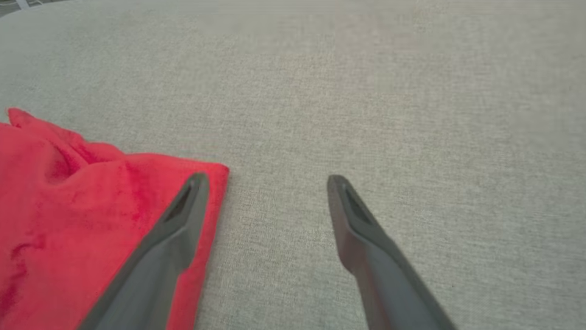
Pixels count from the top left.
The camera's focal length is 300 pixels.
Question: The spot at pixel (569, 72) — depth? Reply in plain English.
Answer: The camera is 25.1 cm from the spot at pixel (569, 72).

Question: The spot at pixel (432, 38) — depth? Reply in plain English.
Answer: The camera is 28.3 cm from the spot at pixel (432, 38).

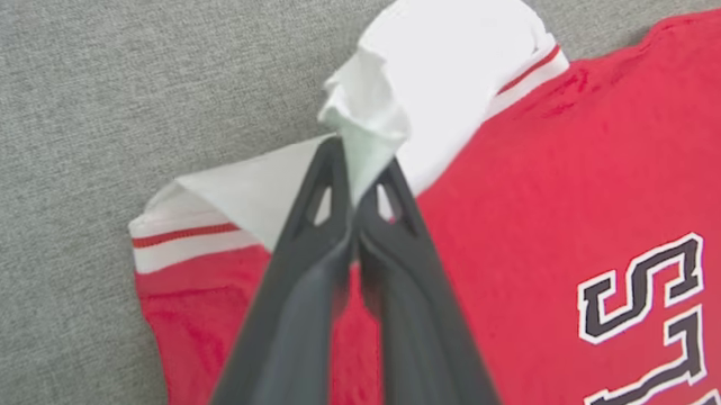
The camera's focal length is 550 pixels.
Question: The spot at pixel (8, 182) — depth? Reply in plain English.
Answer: The camera is 16.4 cm from the spot at pixel (8, 182).

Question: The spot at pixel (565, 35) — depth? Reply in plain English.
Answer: The camera is 24.1 cm from the spot at pixel (565, 35).

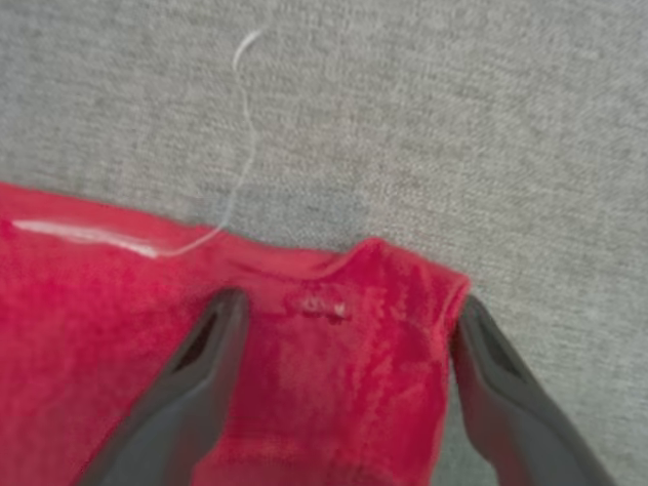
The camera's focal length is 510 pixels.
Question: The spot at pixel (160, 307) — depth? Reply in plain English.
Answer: The camera is 9.5 cm from the spot at pixel (160, 307).

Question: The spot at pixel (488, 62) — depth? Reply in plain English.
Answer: The camera is 10.2 cm from the spot at pixel (488, 62).

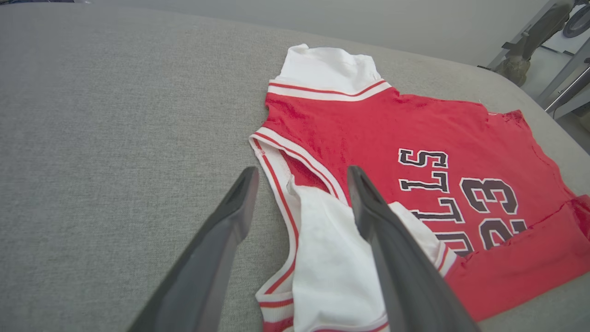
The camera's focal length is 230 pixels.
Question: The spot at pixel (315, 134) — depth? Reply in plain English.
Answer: The camera is 23.3 cm from the spot at pixel (315, 134).

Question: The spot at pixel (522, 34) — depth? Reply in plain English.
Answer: The camera is 65.5 cm from the spot at pixel (522, 34).

